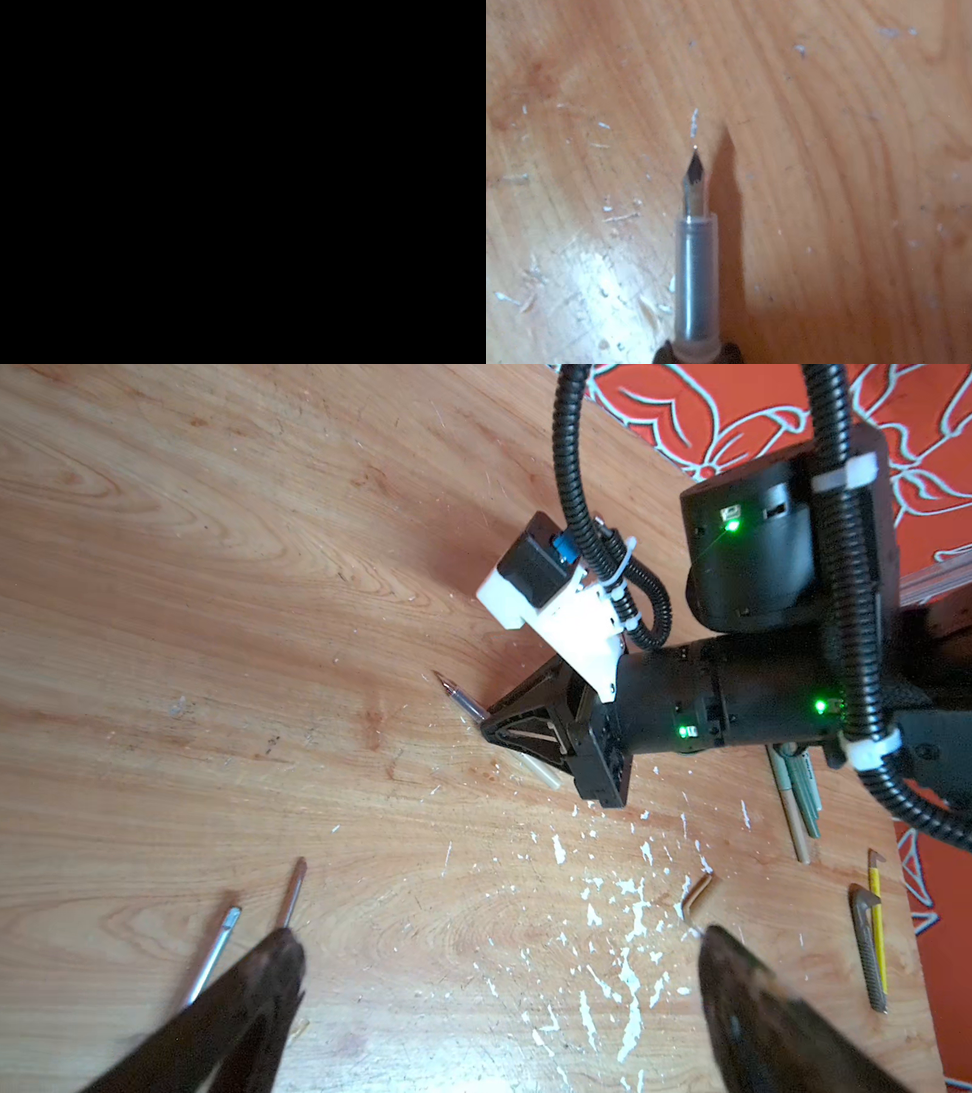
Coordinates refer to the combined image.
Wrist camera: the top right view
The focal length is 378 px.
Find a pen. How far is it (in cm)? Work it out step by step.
Pixel: (697, 268)
Opposite edges: (676, 256), (718, 256)
Apparent size = 718 - 676 = 42 px
Physical size ≈ 1.0 cm
Distance from the camera = focal length × physical size / apparent size = 378 × 1.0 / 42 = 9.0 cm
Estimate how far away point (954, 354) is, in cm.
8.5
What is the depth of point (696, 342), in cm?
9.0
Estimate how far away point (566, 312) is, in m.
0.11
